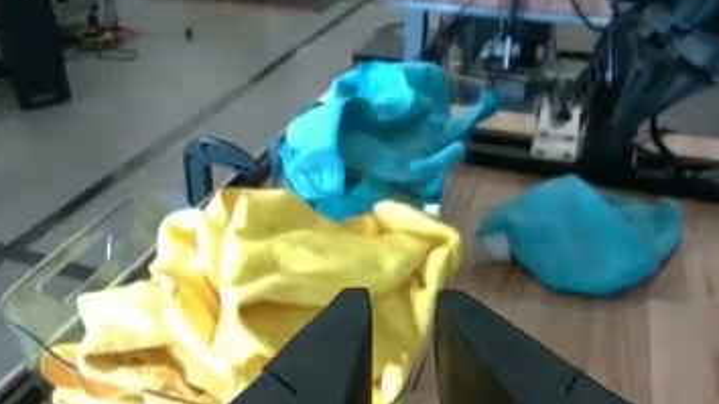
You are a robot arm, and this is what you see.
Tell me the distance between the point at column 699, row 295 and the point at column 66, row 222. In meters, please.
=> 2.24 m.
Quick check: how far is the point at column 13, row 139 from the point at column 141, row 151? In meters, please.
=> 0.64 m.
How much extra depth does the point at column 271, row 102 have over the point at column 699, row 295? In meters, please.
=> 2.81 m.
How far apart are the point at column 271, row 102 and the point at column 533, row 396 in real space, point to point? In meters, please.
=> 3.39 m.
Does the camera see the point at column 533, row 396 from a shorter distance than the point at column 250, row 82? Return a boolean.
=> True
Estimate how far from the lens the point at column 141, row 151 is. In meters, please.
=> 2.89 m.
